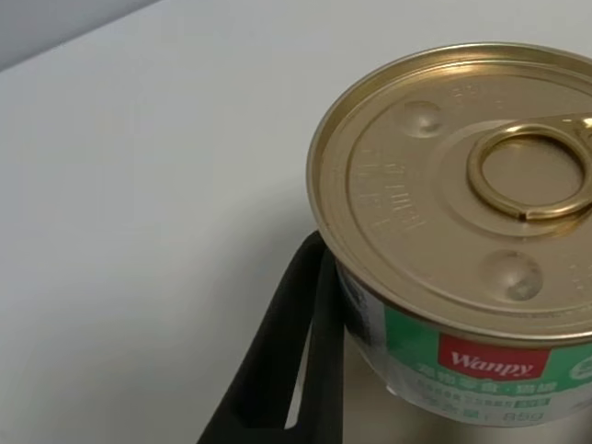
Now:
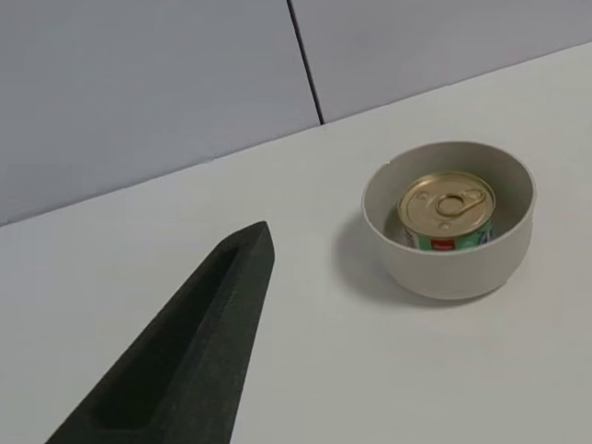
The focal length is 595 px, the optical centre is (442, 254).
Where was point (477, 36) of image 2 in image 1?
out of view
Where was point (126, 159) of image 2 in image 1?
out of view
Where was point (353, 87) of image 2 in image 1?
out of view
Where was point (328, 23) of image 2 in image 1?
out of view
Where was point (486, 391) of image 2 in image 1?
out of view
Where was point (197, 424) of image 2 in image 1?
on the gripper
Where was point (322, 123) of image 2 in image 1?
out of view
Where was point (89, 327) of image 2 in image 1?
out of view
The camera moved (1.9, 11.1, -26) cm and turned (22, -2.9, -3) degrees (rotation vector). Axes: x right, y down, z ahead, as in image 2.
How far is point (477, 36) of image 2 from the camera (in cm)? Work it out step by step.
Match in image 1: out of view, so can't triangulate
Depth ≈ 58.7 cm
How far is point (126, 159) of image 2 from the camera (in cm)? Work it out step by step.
Match in image 1: out of view, so can't triangulate
Depth ≈ 52.0 cm
